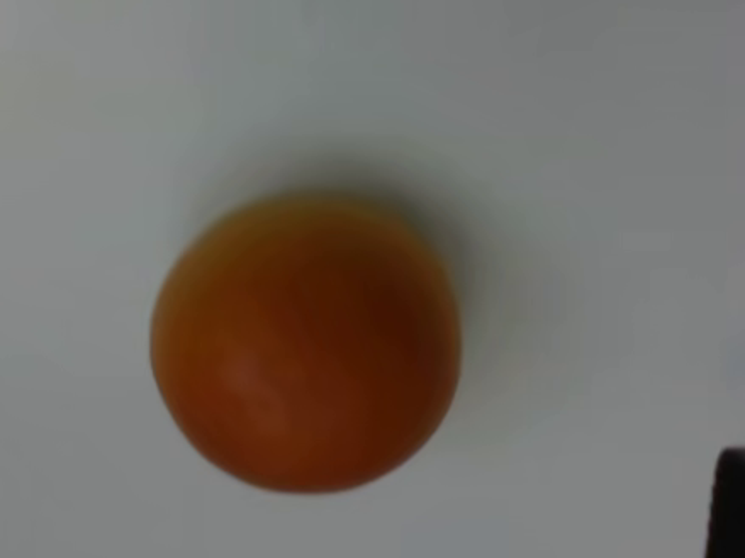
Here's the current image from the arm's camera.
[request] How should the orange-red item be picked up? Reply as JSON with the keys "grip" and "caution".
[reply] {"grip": "Close the fingers gently on opposite sides, around its widest part", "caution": "Don't squeeze hard, as it may bruise, and take care that it doesn't roll away"}
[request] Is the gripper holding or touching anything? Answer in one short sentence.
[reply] No, the gripper doesn't appear to be holding or touching anything.
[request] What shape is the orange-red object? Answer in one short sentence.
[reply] It is round, like a slightly uneven ball.
